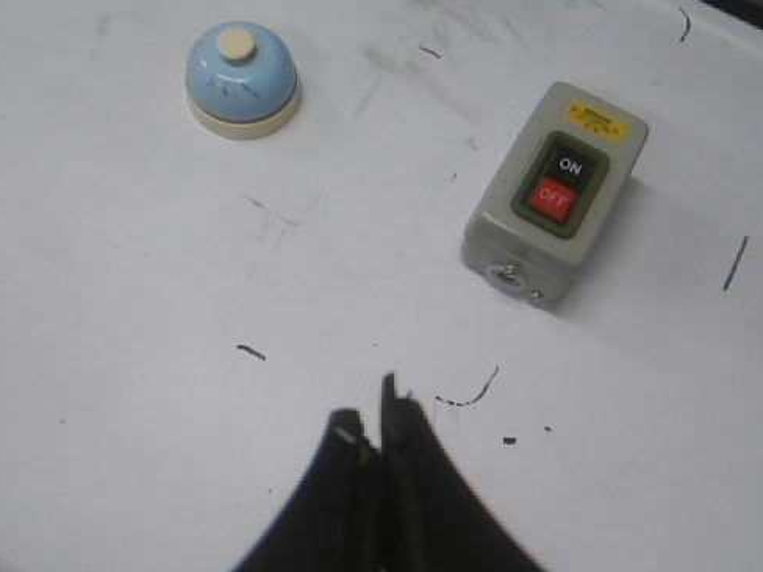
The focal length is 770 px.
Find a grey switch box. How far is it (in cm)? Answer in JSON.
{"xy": [548, 202], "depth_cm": 35.9}
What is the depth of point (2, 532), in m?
0.329
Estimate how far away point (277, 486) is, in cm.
34.8
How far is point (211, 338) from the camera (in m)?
0.374
